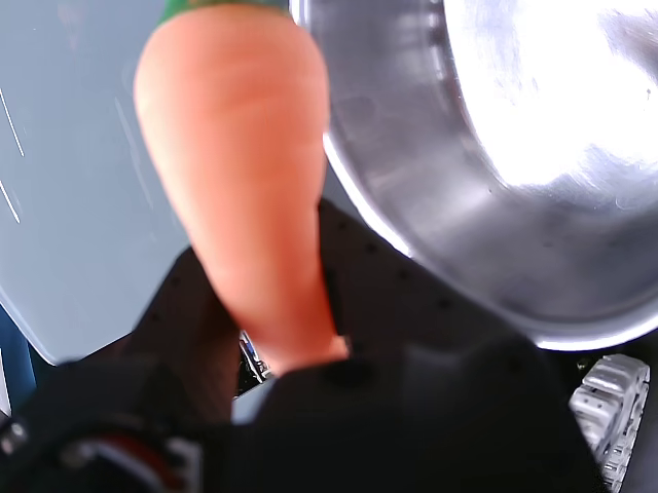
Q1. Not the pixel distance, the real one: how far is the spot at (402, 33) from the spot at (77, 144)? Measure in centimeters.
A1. 31cm

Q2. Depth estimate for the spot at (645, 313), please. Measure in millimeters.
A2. 114mm

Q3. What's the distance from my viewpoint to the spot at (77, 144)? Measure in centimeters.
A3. 36cm

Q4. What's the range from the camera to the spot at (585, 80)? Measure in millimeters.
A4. 182mm

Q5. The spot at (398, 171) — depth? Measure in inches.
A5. 10in

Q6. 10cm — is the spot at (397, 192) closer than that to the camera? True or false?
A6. false

